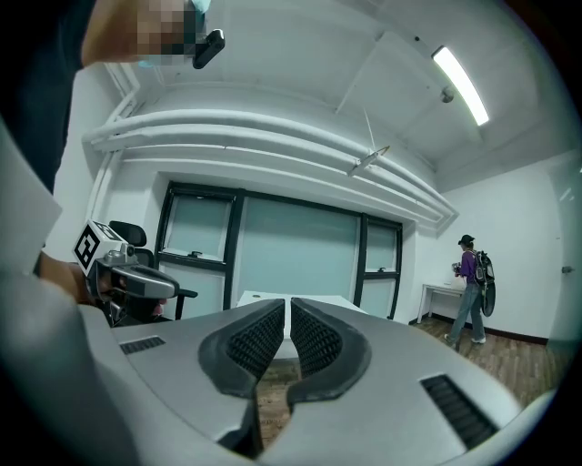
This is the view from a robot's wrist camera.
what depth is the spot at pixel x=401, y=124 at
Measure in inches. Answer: About 63.9 in
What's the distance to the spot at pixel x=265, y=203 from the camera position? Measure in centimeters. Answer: About 169.7 cm
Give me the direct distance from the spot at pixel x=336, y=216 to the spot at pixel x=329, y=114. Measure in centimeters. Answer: About 149.7 cm
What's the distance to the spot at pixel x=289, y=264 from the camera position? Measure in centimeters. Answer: About 167.3 cm
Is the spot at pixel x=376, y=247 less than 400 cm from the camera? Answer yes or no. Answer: Yes
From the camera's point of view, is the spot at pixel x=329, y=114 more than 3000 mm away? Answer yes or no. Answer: No
